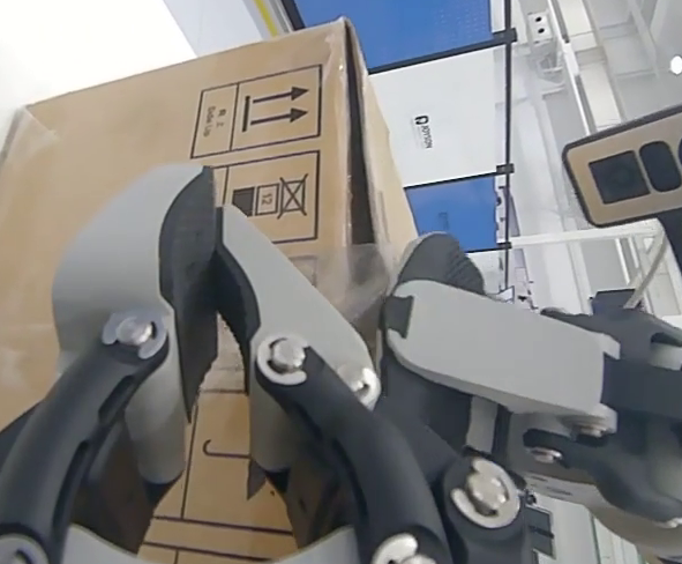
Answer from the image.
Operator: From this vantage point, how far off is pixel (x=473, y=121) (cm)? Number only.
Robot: 383.2
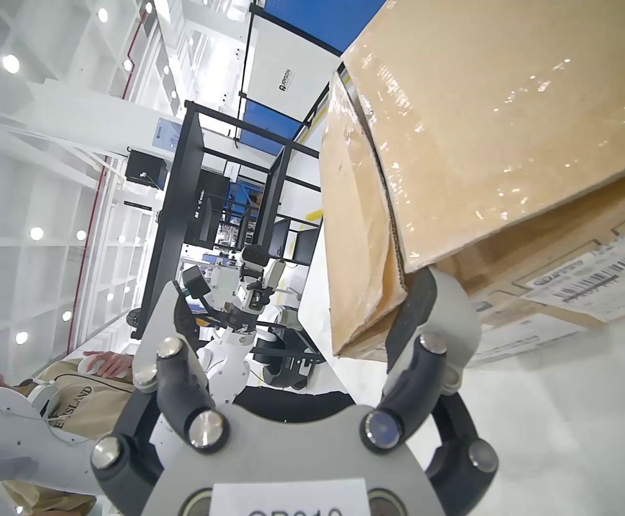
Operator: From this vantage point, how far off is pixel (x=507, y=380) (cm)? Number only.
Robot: 21.3
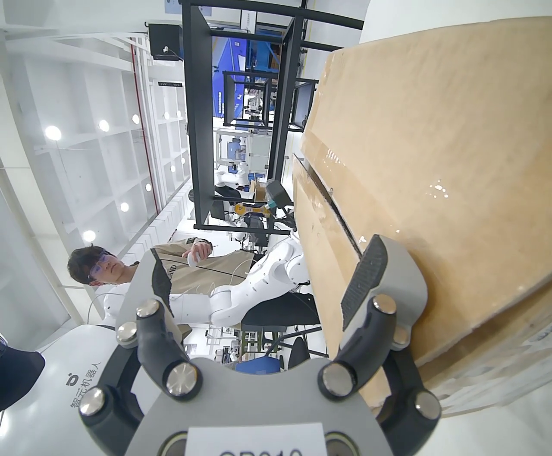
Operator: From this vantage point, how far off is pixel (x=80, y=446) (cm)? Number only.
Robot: 28.6
